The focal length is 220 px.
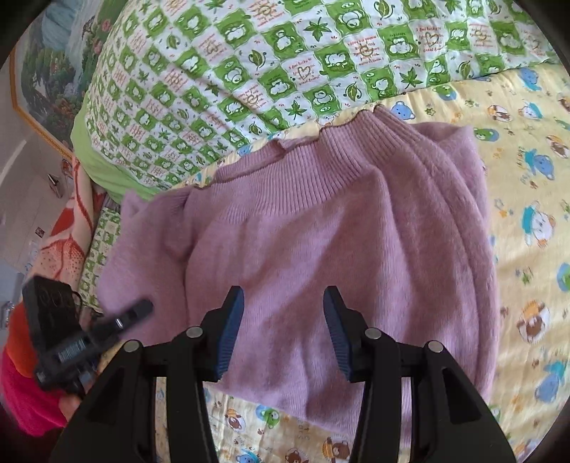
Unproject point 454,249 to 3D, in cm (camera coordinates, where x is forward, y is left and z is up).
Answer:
(10.3, -10.3, -0.9)

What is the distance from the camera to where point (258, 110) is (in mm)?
265

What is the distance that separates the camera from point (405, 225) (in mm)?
134

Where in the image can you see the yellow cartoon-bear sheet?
[527, 199]

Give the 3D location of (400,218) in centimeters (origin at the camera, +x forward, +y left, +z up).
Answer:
(13.7, -8.2, 1.2)

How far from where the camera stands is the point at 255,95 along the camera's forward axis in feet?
0.808

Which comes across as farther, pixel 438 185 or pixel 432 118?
pixel 432 118

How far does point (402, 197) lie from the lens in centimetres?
13.8

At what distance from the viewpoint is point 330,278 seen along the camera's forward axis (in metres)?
0.164

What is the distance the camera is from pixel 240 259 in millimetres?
219

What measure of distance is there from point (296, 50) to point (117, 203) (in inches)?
28.97

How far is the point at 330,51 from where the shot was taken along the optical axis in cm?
17.5

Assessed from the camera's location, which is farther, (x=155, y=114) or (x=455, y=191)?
(x=155, y=114)

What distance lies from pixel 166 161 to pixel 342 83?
1.222ft

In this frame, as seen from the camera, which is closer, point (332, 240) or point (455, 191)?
point (455, 191)

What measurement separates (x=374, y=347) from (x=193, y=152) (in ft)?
1.376

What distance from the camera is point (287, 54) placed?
0.187 meters

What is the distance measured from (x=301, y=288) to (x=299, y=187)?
0.105 m
